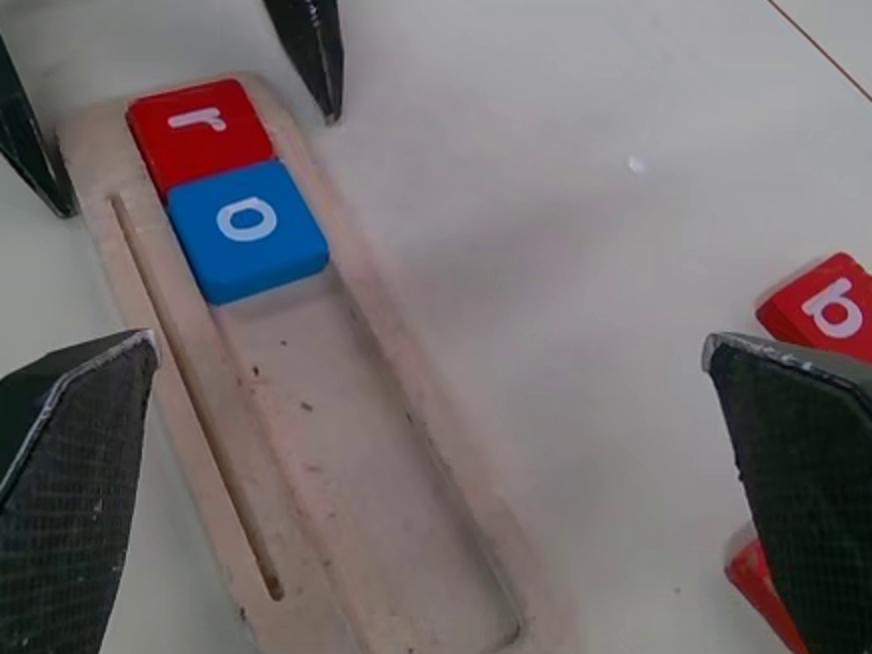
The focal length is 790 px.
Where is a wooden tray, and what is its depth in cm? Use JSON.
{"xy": [385, 579], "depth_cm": 15.8}
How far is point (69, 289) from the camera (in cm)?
18.9
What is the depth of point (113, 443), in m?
0.087
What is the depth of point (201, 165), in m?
0.202
